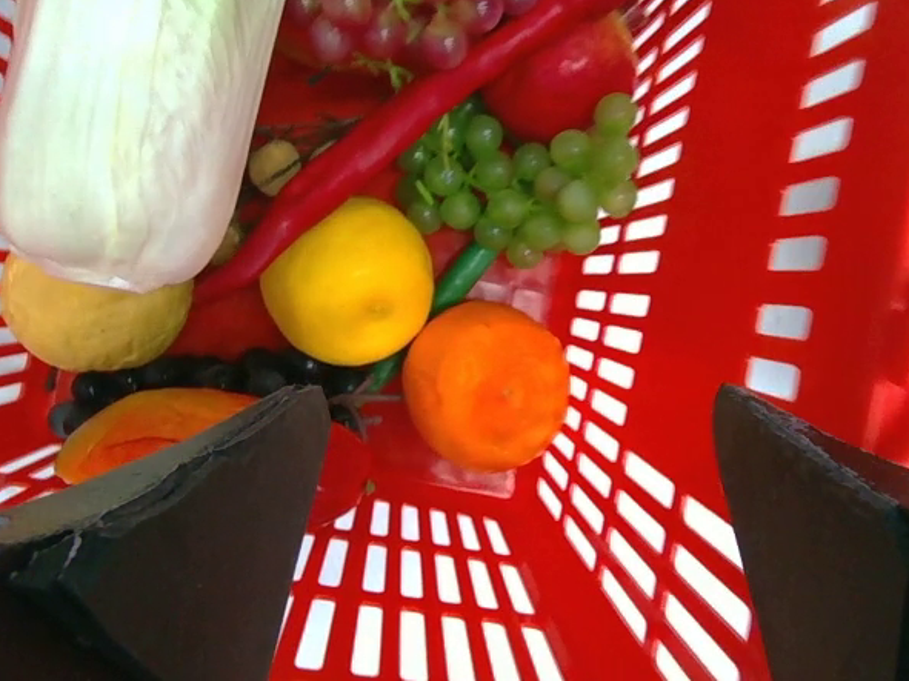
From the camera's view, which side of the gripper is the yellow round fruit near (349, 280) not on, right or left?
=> right
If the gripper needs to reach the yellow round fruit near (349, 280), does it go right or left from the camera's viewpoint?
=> left
